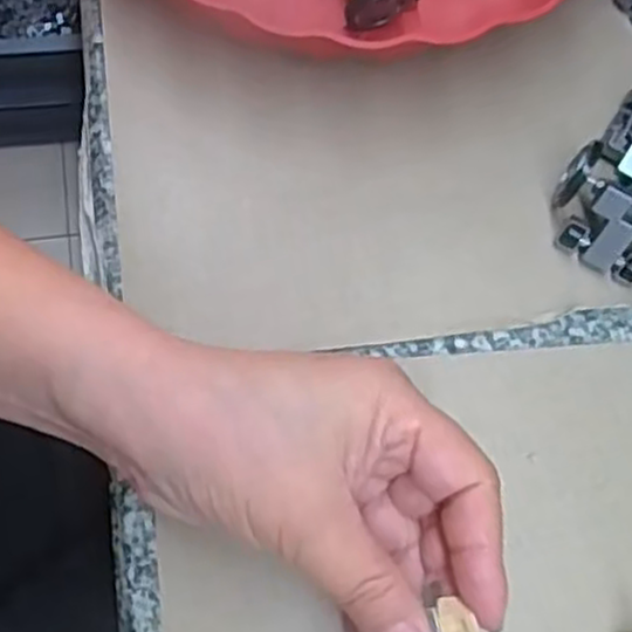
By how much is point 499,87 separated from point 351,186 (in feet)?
0.274

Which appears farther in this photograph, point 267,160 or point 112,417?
point 267,160

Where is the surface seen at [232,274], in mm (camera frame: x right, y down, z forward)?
(-32, -16, 322)

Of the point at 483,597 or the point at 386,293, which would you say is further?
the point at 386,293

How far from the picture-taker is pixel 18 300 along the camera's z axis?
10.16 inches

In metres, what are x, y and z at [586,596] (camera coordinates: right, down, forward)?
(0.089, 0.092, 0.316)

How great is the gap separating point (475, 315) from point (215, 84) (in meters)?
0.133

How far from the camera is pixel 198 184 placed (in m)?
0.326

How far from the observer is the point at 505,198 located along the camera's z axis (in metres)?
0.351

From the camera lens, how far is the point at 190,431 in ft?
0.802

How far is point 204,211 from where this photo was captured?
1.064 feet

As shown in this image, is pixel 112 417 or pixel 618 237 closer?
pixel 112 417

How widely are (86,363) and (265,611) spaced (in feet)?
0.348

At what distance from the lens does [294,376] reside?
10.08 inches

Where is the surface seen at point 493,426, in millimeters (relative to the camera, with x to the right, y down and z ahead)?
(62, 38, 324)

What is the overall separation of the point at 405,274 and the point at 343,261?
2.4 cm

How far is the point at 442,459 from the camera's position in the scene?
261 mm

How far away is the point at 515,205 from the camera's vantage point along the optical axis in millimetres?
351

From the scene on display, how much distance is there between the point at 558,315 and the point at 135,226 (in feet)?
0.534

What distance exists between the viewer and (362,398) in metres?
0.258

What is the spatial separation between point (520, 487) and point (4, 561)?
0.777 ft
